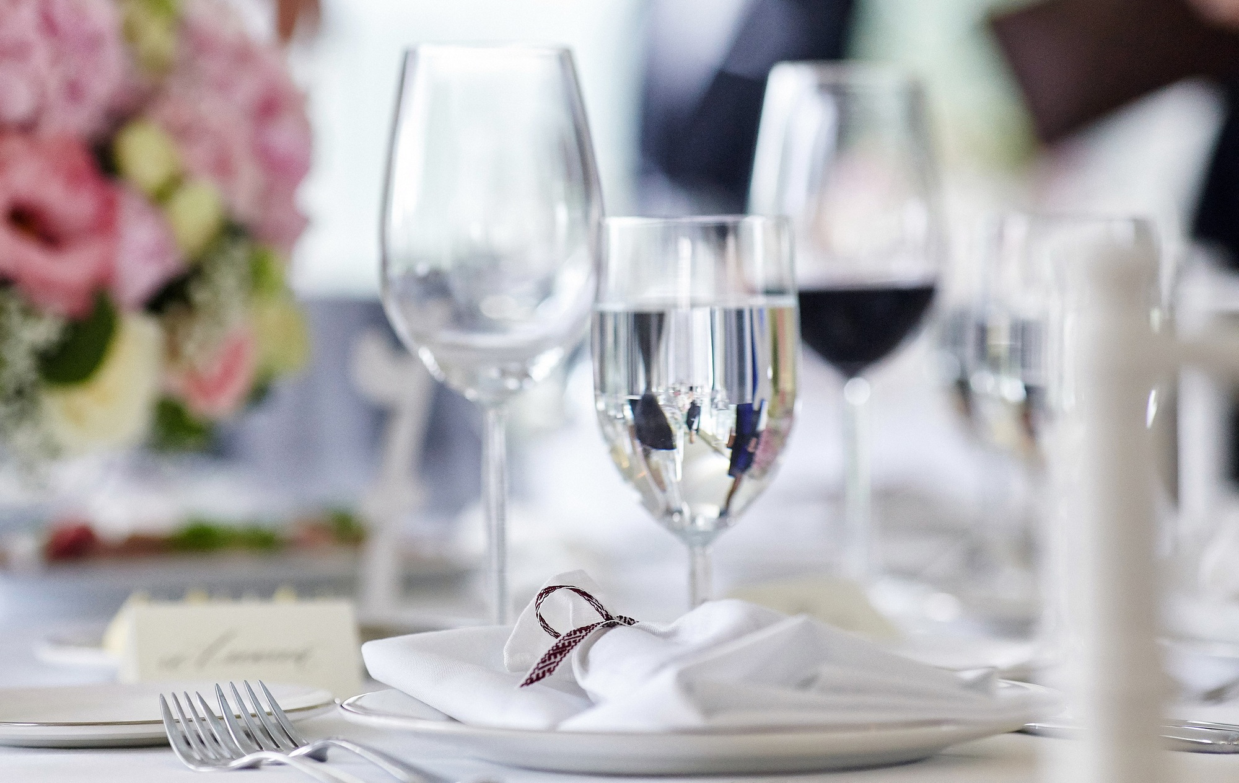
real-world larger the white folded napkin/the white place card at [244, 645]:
The white folded napkin
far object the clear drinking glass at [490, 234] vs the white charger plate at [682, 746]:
The clear drinking glass
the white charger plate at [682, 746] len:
224 mm
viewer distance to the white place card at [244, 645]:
1065 mm
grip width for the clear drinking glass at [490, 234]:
97 mm
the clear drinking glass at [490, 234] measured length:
254 mm
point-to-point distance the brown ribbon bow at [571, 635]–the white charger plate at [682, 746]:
89 mm
